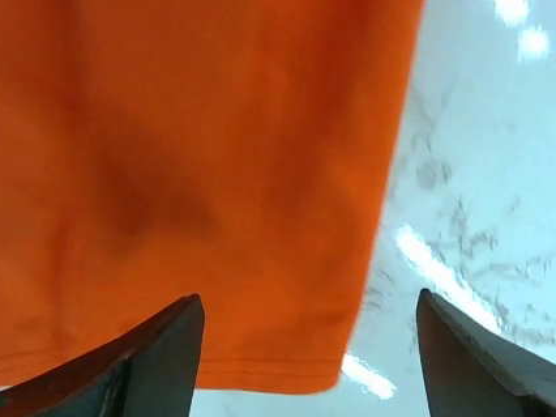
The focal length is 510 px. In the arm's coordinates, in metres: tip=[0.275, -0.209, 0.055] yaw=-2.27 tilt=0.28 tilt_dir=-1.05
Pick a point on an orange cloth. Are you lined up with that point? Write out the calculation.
Orange cloth: pixel (144, 115)
Where the gripper would land: (297, 230)
Offset right in the picture ≈ -0.045 m
Offset up in the picture ≈ 0.044 m
Picture right, in the arm's axes = (cos(yaw), sin(yaw)) = (cos(-2.27), sin(-2.27)) = (-0.644, -0.765)
Picture up, in the arm's axes = (-sin(yaw), cos(yaw)) = (0.765, -0.644)
Move = offset right * picture right + offset up * picture up = -0.045 * (-0.644, -0.765) + 0.044 * (0.765, -0.644) = (0.063, 0.006) m
Target = tip + move = (0.275, -0.209) + (0.063, 0.006) = (0.338, -0.203) m
Distance to move = sqrt(0.063^2 + 0.006^2) = 0.063 m
Lined up (within 0.02 m)? 0.063 >= 0.02, so no
